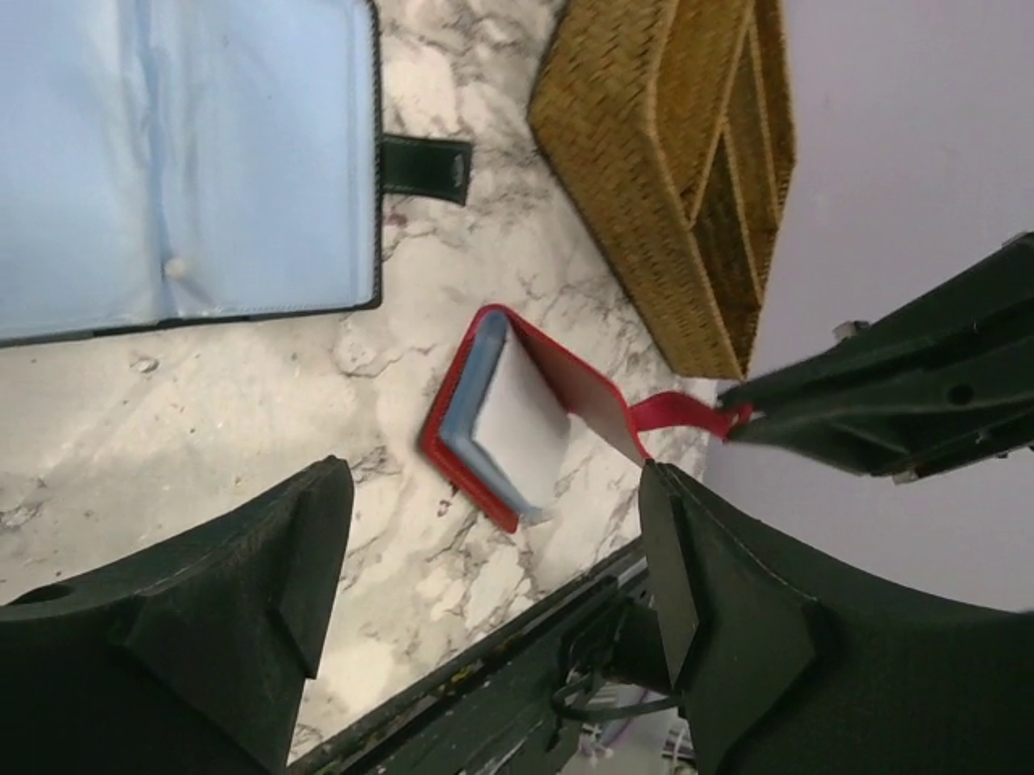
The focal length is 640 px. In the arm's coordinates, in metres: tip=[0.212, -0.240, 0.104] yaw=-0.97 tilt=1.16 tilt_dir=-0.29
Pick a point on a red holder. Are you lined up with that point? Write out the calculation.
Red holder: pixel (587, 394)
Spot straight below the gripper: (237, 419)
Offset right in the picture ≈ 0.149 m
Offset up in the picture ≈ -0.020 m (measured in the arm's xy plane; from this camera angle, the point appears above the landing spot)
Picture right, in the arm's axes = (cos(yaw), sin(yaw)) = (cos(-0.97), sin(-0.97)) = (0.565, -0.825)
Picture up, in the arm's axes = (-sin(yaw), cos(yaw)) = (0.825, 0.565)
Move = offset right * picture right + offset up * picture up = 0.149 * (0.565, -0.825) + (-0.020) * (0.825, 0.565) = (0.068, -0.134) m
Target = tip + move = (0.212, -0.240) + (0.068, -0.134) = (0.280, -0.374) m
Length of the move = sqrt(0.068^2 + (-0.134)^2) = 0.150 m
Lined up (within 0.02 m)? 0.150 >= 0.02, so no
